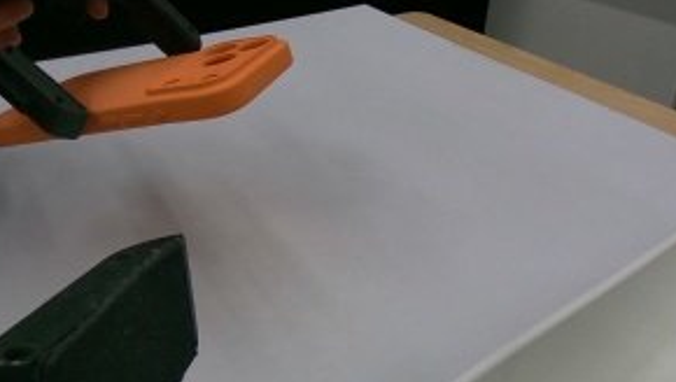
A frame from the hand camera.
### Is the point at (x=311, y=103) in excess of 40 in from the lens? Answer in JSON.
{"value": false}

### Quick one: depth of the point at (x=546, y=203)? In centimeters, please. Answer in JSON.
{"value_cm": 32.7}

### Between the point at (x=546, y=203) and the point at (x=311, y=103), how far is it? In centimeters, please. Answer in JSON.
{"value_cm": 23.2}

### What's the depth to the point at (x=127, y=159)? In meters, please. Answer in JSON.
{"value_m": 0.399}

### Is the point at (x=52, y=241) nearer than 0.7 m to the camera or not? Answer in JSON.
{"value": true}

